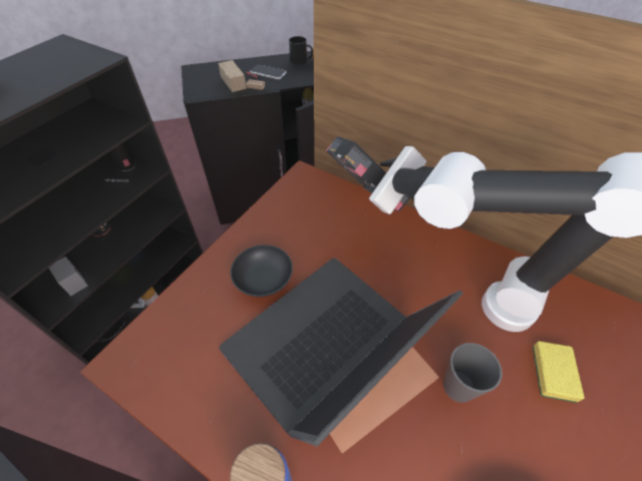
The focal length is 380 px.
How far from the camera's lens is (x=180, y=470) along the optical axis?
139.6 centimetres

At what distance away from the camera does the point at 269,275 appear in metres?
0.904

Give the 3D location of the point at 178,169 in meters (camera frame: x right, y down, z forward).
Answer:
(-0.923, -0.457, 2.451)

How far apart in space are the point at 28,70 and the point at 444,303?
1262mm

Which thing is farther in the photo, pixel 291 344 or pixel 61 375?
pixel 61 375

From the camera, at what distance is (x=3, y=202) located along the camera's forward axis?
1.041m

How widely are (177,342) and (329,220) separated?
476 millimetres

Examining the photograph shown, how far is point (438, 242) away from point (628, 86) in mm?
479

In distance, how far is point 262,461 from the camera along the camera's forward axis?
54.3cm

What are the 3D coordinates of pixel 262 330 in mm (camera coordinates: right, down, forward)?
(-125, 191, 806)

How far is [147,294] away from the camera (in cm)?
171.5

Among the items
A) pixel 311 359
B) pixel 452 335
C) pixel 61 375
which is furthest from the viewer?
pixel 61 375

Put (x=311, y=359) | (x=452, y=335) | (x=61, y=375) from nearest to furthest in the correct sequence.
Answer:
(x=311, y=359)
(x=452, y=335)
(x=61, y=375)

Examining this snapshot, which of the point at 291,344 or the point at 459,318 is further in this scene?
the point at 459,318

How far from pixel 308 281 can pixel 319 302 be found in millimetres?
62

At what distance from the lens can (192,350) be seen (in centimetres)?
79.0

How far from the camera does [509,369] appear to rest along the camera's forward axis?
0.769 meters

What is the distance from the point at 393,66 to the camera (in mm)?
921

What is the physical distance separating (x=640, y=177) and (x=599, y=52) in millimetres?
320

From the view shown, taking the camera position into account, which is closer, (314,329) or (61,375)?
(314,329)

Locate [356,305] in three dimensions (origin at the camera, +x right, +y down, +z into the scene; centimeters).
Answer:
(7.9, 14.4, 84.6)

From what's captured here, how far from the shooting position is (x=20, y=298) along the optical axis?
1.345m

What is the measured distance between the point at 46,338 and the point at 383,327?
1667 mm
